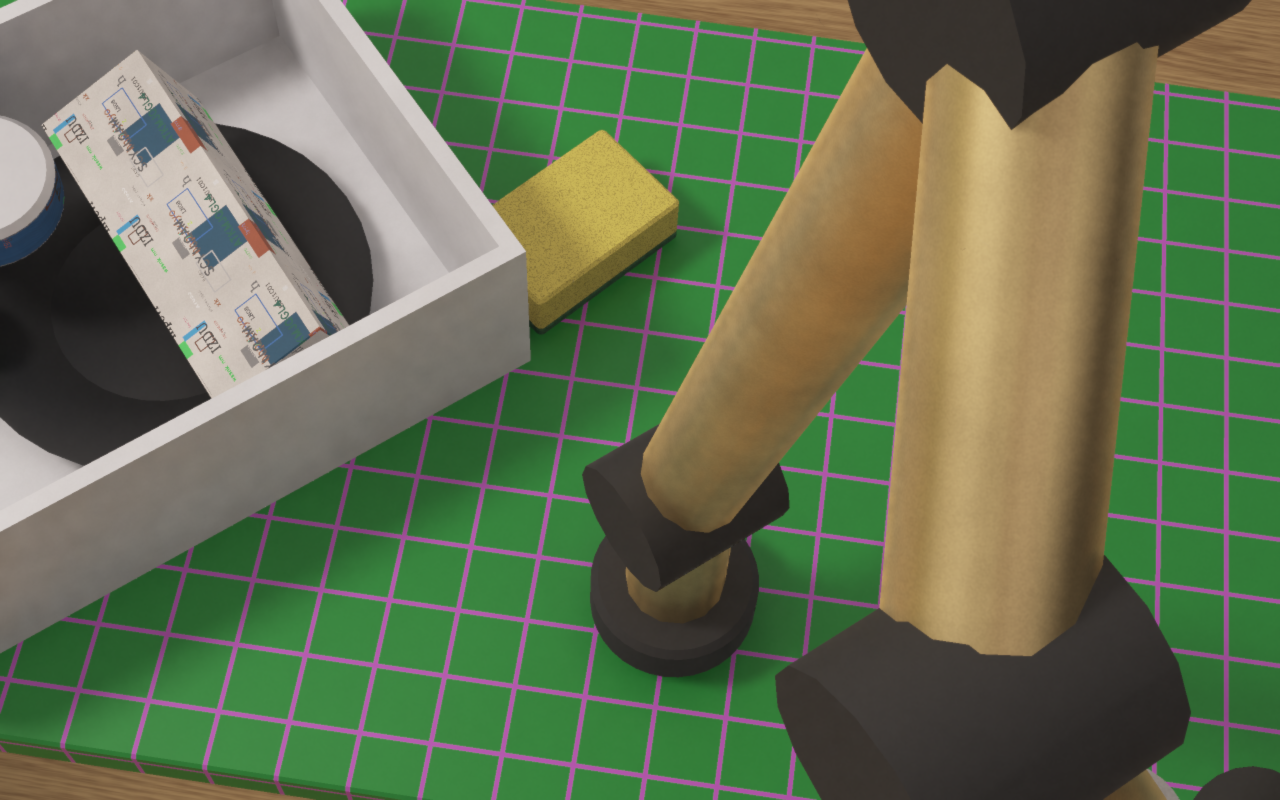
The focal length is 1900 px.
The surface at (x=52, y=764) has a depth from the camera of 1924 mm.
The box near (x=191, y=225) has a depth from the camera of 1039 mm.
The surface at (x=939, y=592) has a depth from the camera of 451 mm.
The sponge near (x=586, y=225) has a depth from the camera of 1127 mm.
